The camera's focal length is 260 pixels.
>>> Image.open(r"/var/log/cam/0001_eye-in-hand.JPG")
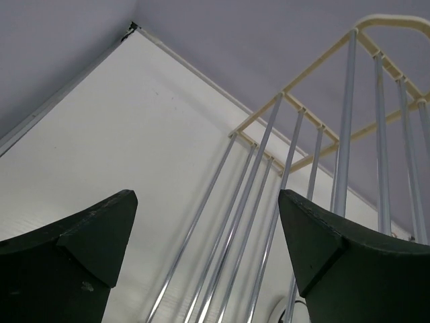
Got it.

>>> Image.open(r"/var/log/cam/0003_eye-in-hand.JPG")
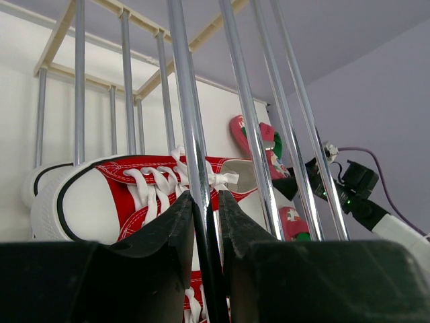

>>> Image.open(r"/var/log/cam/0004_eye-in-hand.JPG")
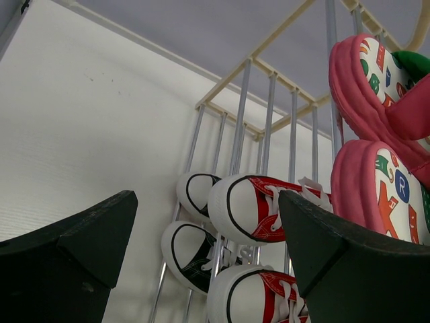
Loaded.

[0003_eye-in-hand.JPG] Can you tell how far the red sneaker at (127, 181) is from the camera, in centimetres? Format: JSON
{"estimate_cm": 22.4}

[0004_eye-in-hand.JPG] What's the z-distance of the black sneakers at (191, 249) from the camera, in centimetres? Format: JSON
{"estimate_cm": 41.8}

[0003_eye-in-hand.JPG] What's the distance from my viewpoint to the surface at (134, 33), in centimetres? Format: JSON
{"estimate_cm": 55.7}

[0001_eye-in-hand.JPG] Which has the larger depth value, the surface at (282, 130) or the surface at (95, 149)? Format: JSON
{"estimate": "surface at (282, 130)"}

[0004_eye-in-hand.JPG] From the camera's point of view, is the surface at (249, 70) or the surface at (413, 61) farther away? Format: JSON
{"estimate": "surface at (249, 70)"}

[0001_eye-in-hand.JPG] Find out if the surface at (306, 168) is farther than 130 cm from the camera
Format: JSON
{"estimate": false}

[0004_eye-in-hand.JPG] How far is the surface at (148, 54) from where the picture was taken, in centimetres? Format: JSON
{"estimate_cm": 58.0}

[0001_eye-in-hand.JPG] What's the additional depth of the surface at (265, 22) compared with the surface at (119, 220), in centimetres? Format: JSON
{"estimate_cm": 43.4}

